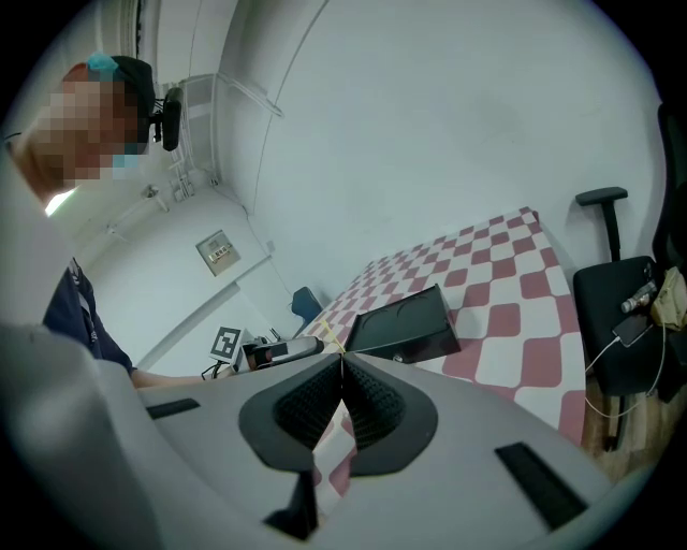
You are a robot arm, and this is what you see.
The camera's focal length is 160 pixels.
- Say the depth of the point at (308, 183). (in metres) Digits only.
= 1.101
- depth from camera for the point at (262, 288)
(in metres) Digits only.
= 2.266
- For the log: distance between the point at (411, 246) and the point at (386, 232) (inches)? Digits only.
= 6.8
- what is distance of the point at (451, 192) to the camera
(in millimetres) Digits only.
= 597
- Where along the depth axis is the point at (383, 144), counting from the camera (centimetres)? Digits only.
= 64.5
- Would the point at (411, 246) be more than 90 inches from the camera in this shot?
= No.
